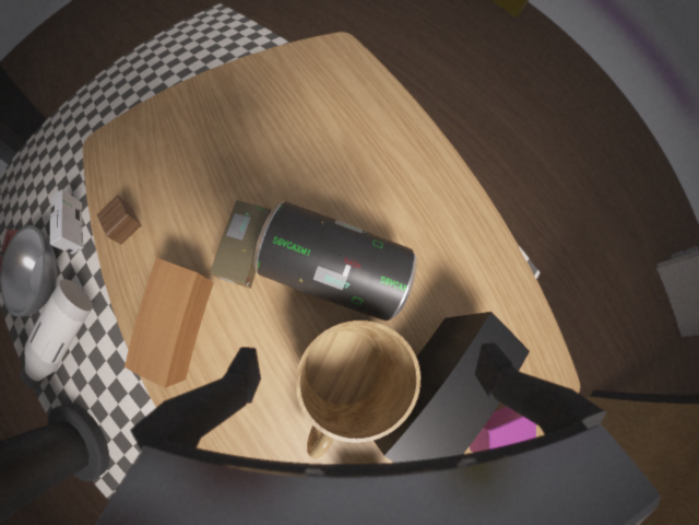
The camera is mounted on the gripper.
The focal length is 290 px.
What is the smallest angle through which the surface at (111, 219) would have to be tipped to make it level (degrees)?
1

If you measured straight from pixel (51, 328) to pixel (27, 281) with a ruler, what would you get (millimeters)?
123

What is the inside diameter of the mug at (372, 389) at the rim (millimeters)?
78

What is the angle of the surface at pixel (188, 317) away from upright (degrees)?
1

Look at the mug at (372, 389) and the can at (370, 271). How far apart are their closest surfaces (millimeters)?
12

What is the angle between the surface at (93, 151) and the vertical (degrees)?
90

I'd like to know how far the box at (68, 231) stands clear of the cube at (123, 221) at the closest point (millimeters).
46

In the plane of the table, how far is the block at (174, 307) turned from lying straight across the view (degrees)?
75

